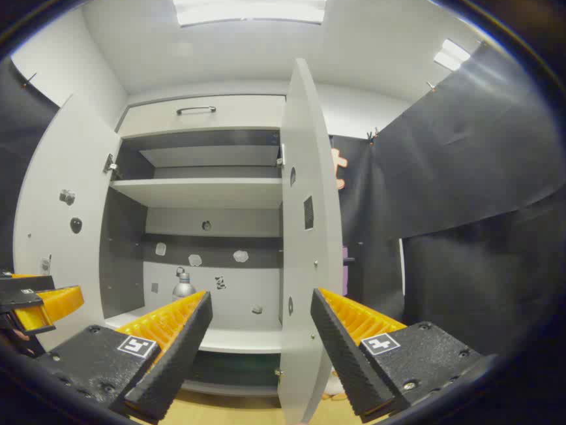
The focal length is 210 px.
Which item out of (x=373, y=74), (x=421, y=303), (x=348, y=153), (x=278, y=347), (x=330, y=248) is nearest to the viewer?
(x=330, y=248)

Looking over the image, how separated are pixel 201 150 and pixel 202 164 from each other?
11.0 centimetres

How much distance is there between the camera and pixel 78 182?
28.9 cm

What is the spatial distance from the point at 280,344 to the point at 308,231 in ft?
1.456

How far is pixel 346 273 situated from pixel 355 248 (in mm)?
150

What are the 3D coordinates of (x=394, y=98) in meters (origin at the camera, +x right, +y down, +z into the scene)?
(1.405, -1.511, 1.889)

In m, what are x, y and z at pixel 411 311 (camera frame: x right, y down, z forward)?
(0.675, 0.562, 0.797)

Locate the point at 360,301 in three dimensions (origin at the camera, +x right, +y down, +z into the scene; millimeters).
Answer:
(428, 537, 970)

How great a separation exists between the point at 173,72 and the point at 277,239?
1.877 m

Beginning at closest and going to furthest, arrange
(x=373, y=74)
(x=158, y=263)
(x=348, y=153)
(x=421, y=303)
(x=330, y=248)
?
(x=330, y=248)
(x=158, y=263)
(x=421, y=303)
(x=348, y=153)
(x=373, y=74)

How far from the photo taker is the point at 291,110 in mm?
342

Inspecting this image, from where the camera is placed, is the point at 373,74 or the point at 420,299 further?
the point at 373,74

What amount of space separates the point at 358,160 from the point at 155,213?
3.568ft

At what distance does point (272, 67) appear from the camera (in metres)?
1.508

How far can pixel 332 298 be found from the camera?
0.422 feet

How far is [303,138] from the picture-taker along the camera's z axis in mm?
274

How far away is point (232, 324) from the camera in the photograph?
600 millimetres

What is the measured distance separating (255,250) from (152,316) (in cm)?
58.9

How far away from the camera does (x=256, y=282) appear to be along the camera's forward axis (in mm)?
649

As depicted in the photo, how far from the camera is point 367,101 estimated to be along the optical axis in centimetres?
176.9

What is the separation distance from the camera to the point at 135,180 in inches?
17.19

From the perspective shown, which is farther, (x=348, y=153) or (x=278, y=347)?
(x=348, y=153)

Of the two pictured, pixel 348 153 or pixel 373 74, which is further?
pixel 373 74
